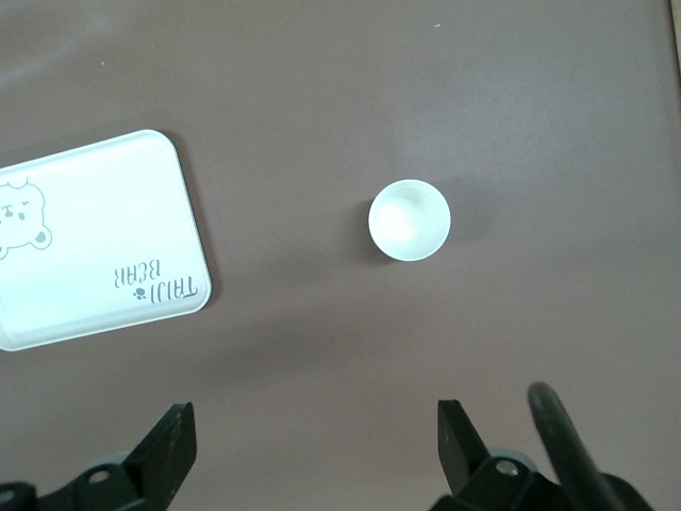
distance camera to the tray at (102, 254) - 50.6 centimeters.
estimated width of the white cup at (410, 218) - 8.3 centimeters.
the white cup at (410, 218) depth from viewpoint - 45.6 centimeters.
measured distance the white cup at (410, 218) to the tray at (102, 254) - 37.7 centimeters.
